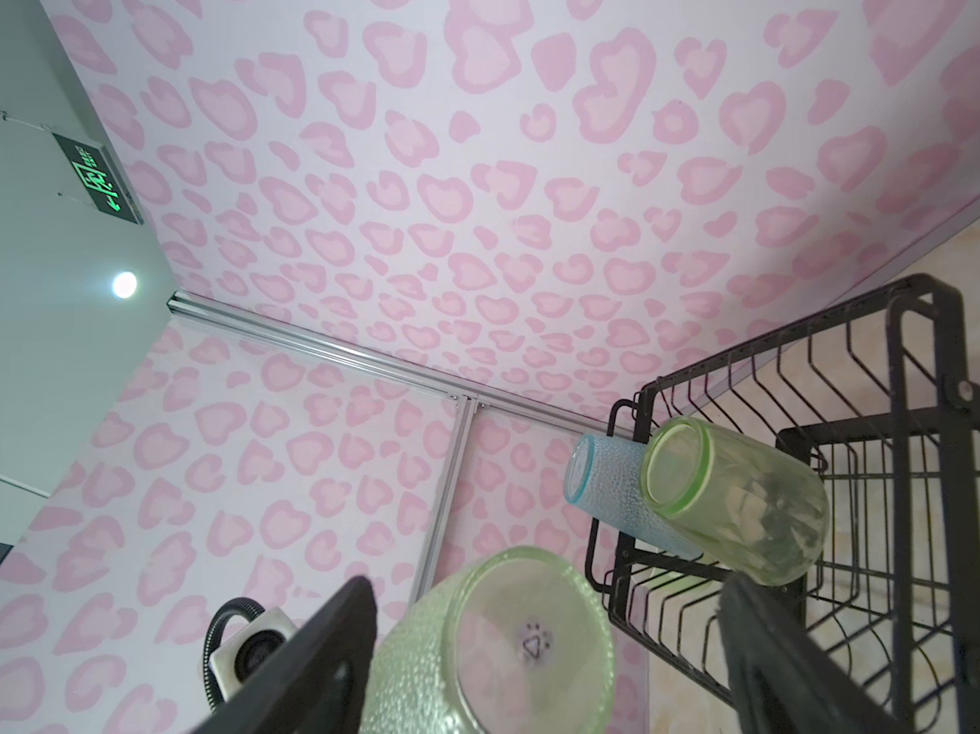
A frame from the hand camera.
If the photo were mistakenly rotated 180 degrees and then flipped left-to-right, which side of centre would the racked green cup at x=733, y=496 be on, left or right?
right

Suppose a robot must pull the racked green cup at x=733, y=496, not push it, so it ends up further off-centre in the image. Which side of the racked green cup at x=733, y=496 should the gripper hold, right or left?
right

